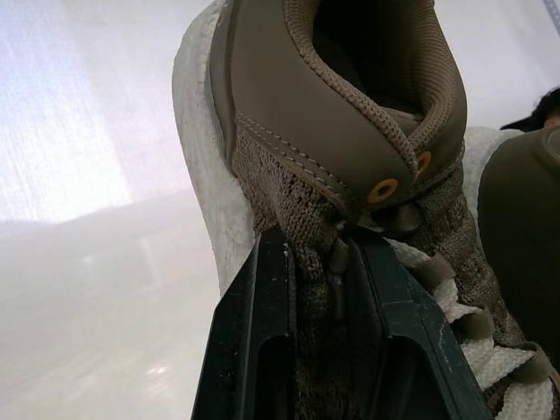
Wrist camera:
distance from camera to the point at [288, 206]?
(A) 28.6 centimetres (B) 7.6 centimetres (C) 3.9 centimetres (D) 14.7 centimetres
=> B
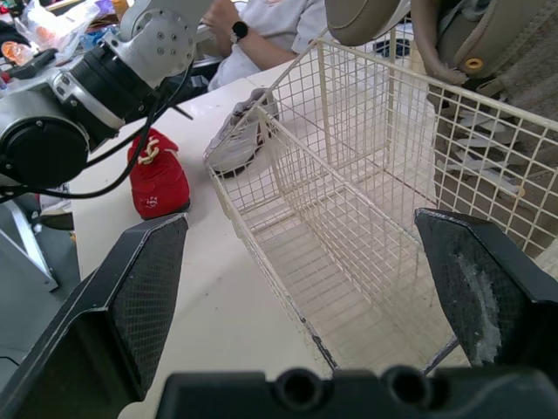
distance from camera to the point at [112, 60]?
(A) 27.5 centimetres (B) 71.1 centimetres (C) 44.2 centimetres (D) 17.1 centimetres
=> A
